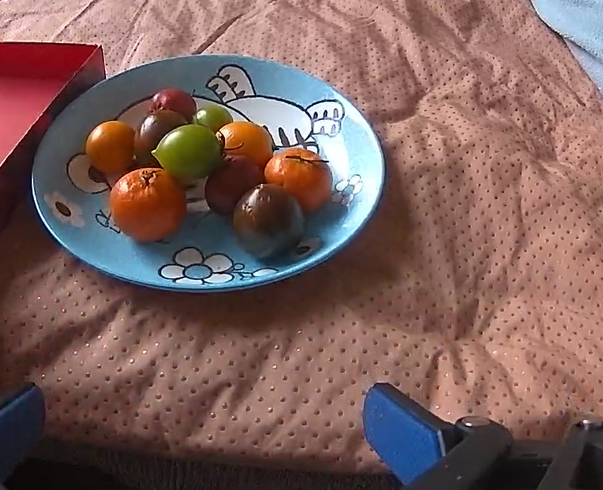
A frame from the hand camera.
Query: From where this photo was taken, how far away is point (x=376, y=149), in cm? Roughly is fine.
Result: The camera is 31 cm from point (x=376, y=149).
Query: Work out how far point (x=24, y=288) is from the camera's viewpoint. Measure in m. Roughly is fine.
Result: I'd say 0.24 m.
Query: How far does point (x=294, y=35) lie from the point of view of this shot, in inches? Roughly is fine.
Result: Looks like 16 in.
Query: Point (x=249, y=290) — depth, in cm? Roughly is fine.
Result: 25 cm.
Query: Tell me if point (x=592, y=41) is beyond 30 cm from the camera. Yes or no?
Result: Yes
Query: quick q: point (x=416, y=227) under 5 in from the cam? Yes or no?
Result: No
